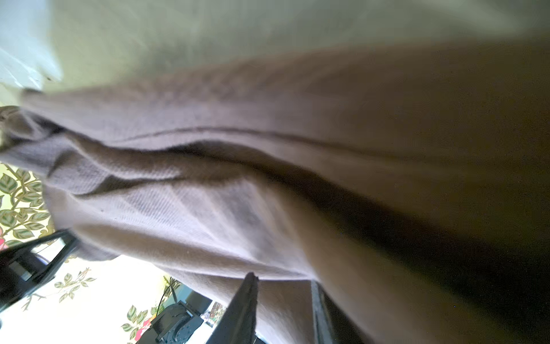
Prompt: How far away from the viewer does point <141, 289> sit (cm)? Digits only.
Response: 68.1

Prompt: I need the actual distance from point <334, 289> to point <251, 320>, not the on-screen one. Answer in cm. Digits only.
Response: 4.1

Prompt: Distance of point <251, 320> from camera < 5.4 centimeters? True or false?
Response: false

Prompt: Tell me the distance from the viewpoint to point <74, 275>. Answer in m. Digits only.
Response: 0.538

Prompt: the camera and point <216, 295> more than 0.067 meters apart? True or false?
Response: true

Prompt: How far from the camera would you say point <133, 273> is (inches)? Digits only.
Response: 25.8

